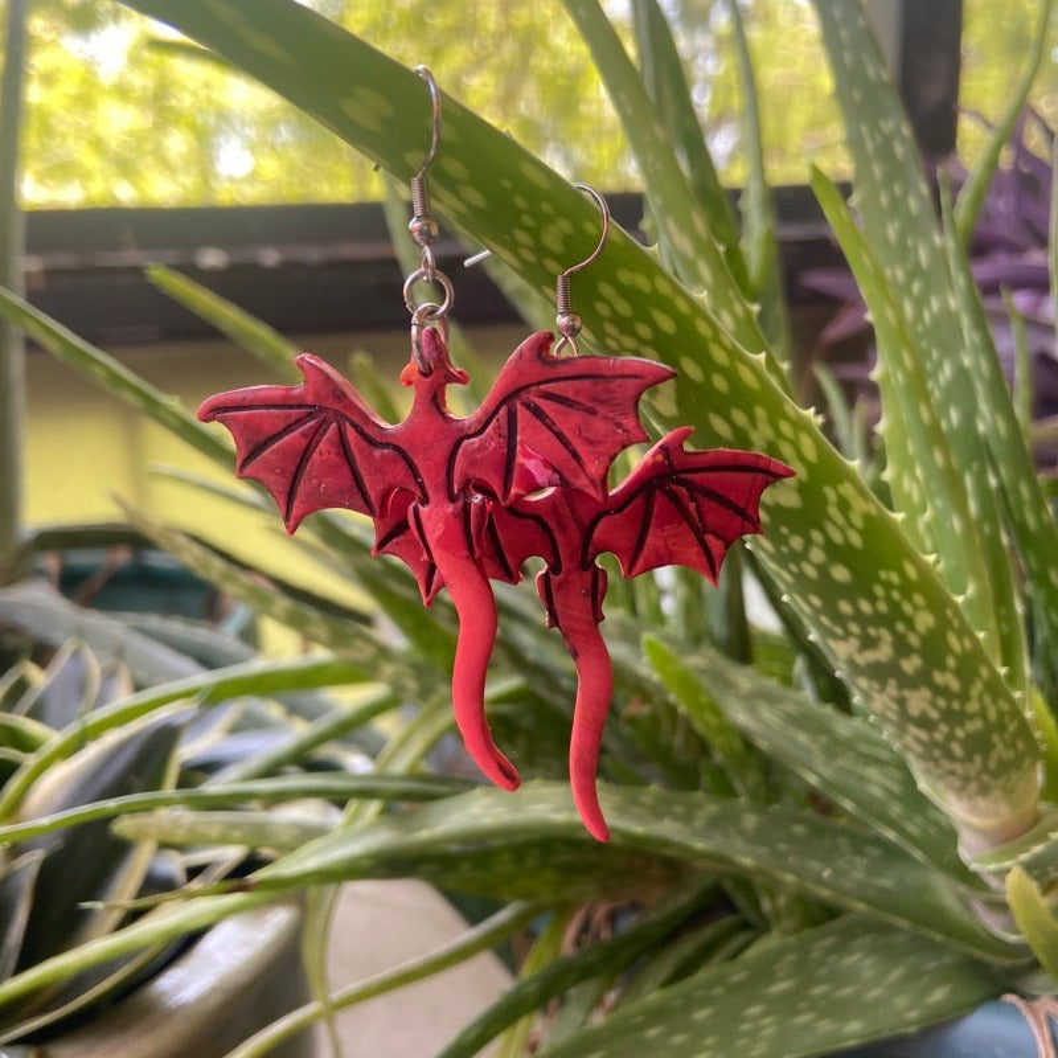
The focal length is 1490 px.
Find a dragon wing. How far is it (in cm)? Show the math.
Pixel: (553, 421)
Edge pixels: (450, 479), (661, 365)
Apparent span = √((661 - 450)² + (479 - 365)²) = 240 px
Physical span ≈ 2.6 cm
Depth = focal length · physical span / apparent span = 1490 · 2.6 / 240 = 16.1 cm
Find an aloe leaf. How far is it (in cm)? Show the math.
Pixel: (646, 845)
Edge pixels: (259, 872), (1016, 946)
Apparent span = √((1016 - 259)² + (946 - 872)²) = 761 px
Physical span ≈ 10.7 cm
Depth = focal length · physical span / apparent span = 1490 · 10.7 / 761 = 21.0 cm
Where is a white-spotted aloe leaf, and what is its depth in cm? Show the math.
Pixel: (927, 448)
Edge pixels: (816, 171), (1007, 663)
Apparent span = √((1007 - 816)² + (663 - 171)²) = 528 px
Physical span ≈ 7.0 cm
Depth = focal length · physical span / apparent span = 1490 · 7.0 / 528 = 19.8 cm
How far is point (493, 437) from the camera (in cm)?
16.8
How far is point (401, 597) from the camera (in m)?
0.252
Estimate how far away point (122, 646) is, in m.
0.312
